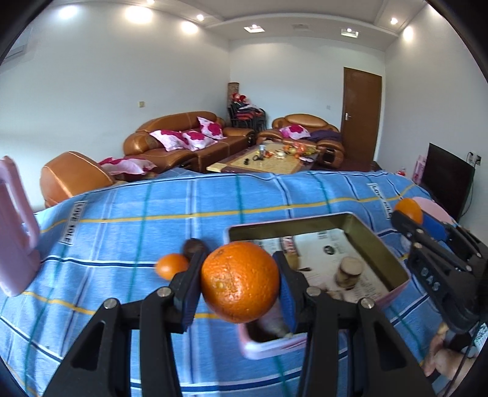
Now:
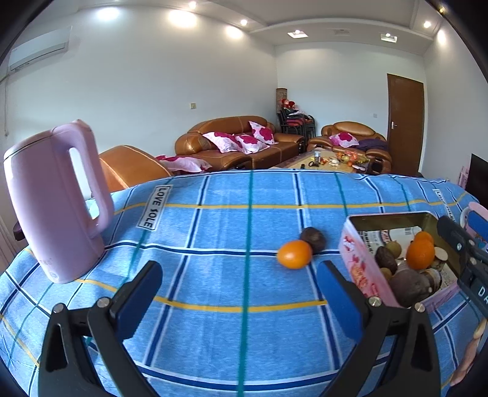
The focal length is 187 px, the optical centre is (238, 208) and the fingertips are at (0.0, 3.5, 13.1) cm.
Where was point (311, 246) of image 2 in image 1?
[188, 259]
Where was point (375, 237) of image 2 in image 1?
[274, 245]
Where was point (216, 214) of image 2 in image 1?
[116, 228]
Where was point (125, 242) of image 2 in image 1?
[51, 257]
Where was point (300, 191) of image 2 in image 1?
[193, 199]
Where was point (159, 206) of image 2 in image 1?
[76, 222]
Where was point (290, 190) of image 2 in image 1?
[183, 199]
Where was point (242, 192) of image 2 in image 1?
[139, 204]
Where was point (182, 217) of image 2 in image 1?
[90, 232]
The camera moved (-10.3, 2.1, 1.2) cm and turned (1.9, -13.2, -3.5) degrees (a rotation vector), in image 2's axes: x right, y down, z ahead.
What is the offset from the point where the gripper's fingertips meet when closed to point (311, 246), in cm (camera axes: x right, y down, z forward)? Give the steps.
Same point in image 1: (188, 259)
Lens distortion: too large to triangulate
Depth: about 21.4 cm
Right of the camera: about 8.9 cm
Down from the camera: about 4.6 cm
From the fingertips = (right, down, depth) - fingertips = (8.9, 4.6, 21.4) - (0.0, 3.5, 13.1) = (8.9, 1.1, 8.3) cm
Between the fingers? no
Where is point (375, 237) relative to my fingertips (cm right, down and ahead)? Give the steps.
Same point in image 1: (274, 245)
Lens distortion: too large to triangulate
Depth: about 22.3 cm
Right of the camera: about 20.6 cm
Down from the camera: about 4.3 cm
From the fingertips = (right, down, depth) - fingertips = (20.6, 4.3, 22.3) - (0.0, 3.5, 13.1) = (20.6, 0.8, 9.2) cm
Between the fingers? no
